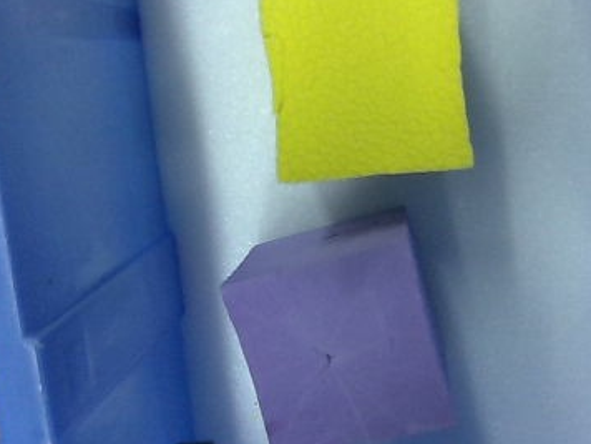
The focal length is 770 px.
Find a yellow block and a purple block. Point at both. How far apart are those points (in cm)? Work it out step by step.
Yellow block: pixel (366, 70), depth ≈ 21.9 cm
Purple block: pixel (339, 333), depth ≈ 23.5 cm
Difference across the image ≈ 7.8 cm
Depth difference = 23.5 − 21.9 = 1.6 cm
Distance = √(difference across the image² + depth difference²) = √(7.8² + 1.6²) = 8.0 cm
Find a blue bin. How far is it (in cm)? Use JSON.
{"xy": [17, 198], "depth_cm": 19.5}
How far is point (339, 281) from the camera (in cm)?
23.2
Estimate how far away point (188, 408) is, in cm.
29.5
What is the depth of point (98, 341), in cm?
22.7
